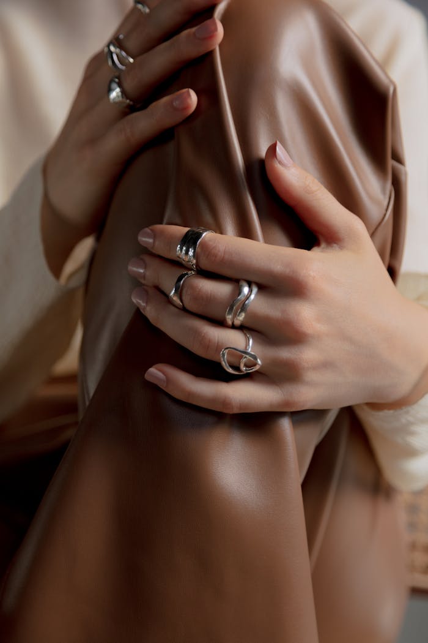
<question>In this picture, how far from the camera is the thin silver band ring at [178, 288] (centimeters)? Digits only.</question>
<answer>38.6</answer>
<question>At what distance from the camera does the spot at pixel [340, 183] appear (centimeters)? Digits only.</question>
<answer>41.3</answer>
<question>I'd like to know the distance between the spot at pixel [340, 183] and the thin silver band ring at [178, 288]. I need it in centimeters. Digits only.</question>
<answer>9.2</answer>
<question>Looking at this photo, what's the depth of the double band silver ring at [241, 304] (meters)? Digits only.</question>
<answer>0.375</answer>
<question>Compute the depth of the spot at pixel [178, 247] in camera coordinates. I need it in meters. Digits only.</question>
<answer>0.381</answer>
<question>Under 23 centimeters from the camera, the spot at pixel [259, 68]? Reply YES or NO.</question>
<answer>NO.</answer>
